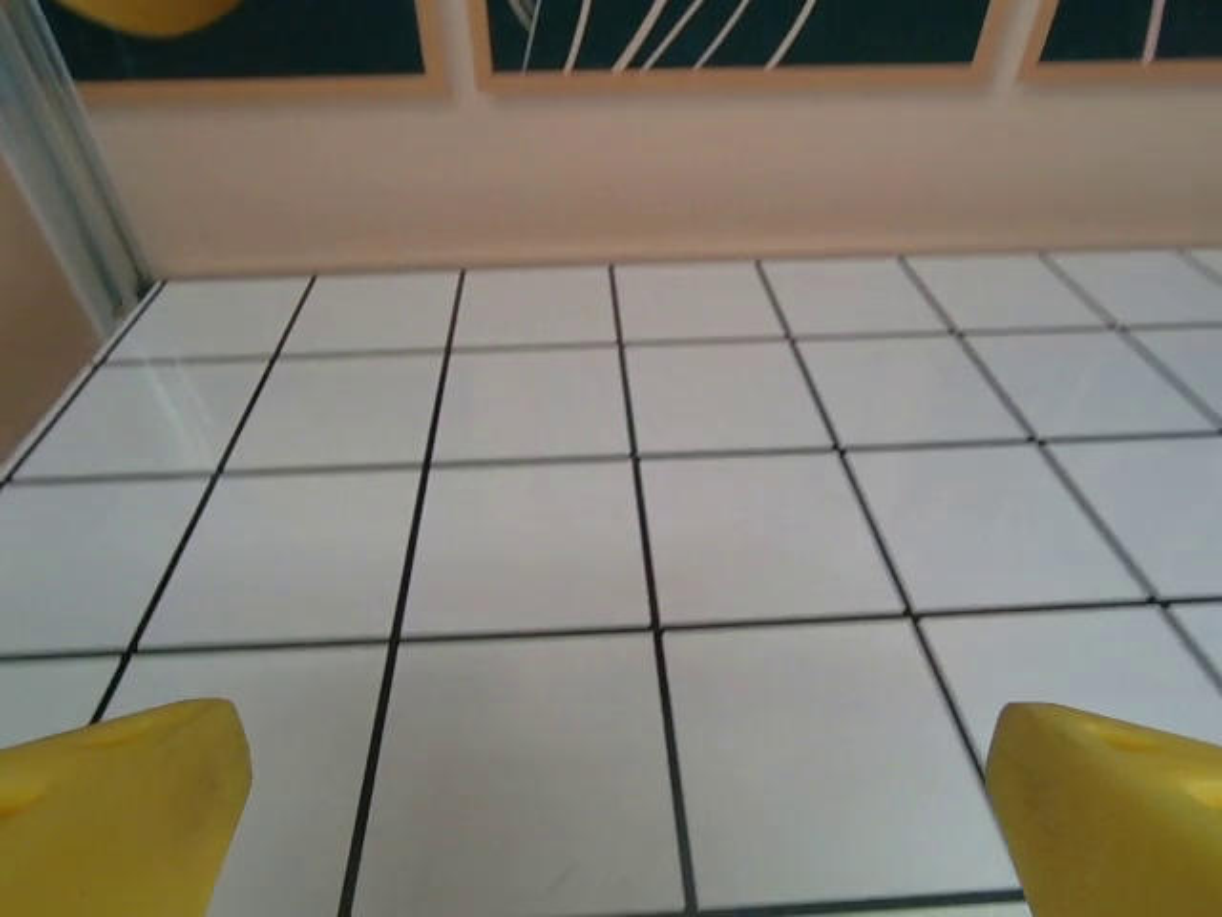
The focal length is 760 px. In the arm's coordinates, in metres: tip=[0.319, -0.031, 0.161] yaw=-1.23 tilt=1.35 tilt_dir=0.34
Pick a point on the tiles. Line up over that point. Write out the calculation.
Tiles: at (745, 537)
Where the gripper would land: below the image
Offset right in the image ≈ 0.056 m
Offset up in the image ≈ 0.181 m
Image right, in the arm's axes = (cos(yaw), sin(yaw)) = (cos(-1.23), sin(-1.23)) = (0.334, -0.942)
Image up, in the arm's axes = (-sin(yaw), cos(yaw)) = (0.942, 0.334)
Move = offset right × image right + offset up × image up = 0.056 × (0.334, -0.942) + 0.181 × (0.942, 0.334) = (0.189, 0.008) m
Goal = tip + move = (0.319, -0.031) + (0.189, 0.008) = (0.508, -0.023) m
Distance to move = √(0.189² + 0.008²) = 0.189 m
Lined up to begin with (within 0.02 m)? 0.189 ≥ 0.02, so no
